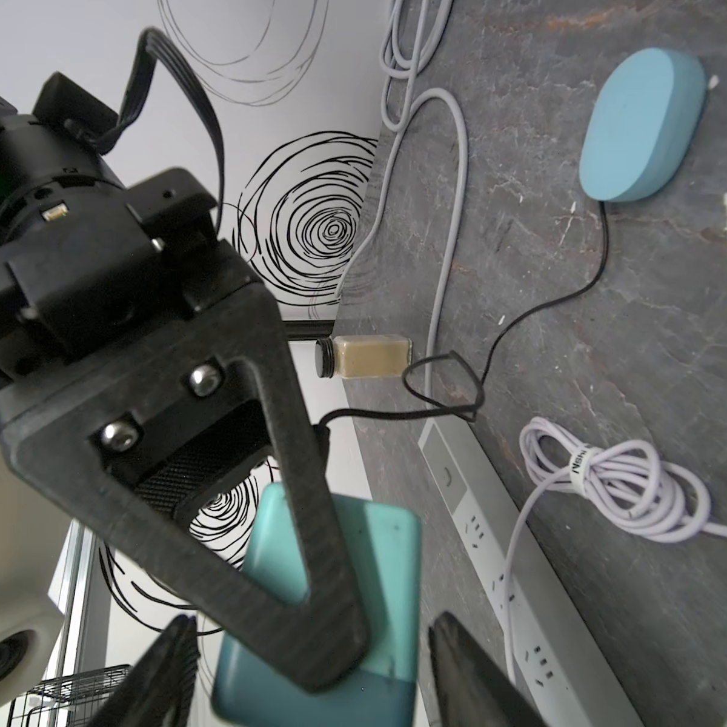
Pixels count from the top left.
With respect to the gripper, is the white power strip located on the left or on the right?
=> right
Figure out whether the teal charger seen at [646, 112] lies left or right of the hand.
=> right
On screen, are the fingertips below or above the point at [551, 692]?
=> above
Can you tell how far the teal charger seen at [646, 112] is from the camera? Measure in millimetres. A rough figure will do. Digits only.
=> 181
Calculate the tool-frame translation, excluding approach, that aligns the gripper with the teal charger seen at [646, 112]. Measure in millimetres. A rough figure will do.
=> 148 right, 102 up
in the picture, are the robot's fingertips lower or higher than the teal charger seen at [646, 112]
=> lower
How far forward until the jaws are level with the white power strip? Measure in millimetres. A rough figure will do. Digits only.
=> 71
